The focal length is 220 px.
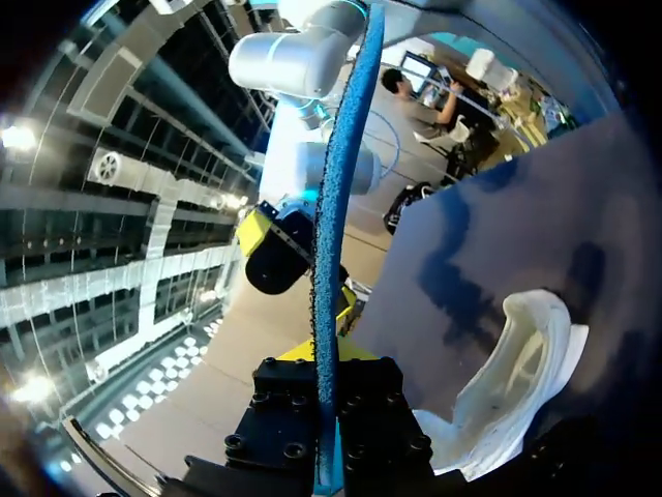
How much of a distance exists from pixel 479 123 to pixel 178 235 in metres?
6.080

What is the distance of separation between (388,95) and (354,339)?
2.289 m

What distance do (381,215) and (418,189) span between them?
677 millimetres

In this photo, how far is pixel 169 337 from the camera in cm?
489.9

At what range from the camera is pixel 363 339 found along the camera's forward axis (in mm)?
803

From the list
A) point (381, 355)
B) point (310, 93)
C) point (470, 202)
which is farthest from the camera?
point (381, 355)

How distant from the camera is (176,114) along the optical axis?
119.02 inches

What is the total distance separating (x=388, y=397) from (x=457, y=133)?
76.49 inches

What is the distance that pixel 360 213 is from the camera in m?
2.201

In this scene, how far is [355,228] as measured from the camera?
224.8 centimetres

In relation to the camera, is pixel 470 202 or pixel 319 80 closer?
pixel 319 80

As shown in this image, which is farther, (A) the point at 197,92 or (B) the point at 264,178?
(A) the point at 197,92

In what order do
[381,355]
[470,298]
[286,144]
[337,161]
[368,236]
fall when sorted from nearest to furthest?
1. [337,161]
2. [470,298]
3. [381,355]
4. [286,144]
5. [368,236]

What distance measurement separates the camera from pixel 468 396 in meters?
0.144

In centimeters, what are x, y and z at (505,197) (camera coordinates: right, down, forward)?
(33.6, -10.8, 30.7)

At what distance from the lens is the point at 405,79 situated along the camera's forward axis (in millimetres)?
1324

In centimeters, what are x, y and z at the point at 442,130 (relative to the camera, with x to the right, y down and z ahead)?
(95.3, -103.4, 145.1)

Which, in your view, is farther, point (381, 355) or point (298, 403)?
point (381, 355)

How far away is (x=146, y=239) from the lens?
3.395 m

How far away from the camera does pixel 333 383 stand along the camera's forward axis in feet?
0.215

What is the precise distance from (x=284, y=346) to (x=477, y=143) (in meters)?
3.059

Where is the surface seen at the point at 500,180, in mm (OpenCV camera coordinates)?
(352, -150, 329)

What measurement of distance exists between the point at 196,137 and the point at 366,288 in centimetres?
485.9
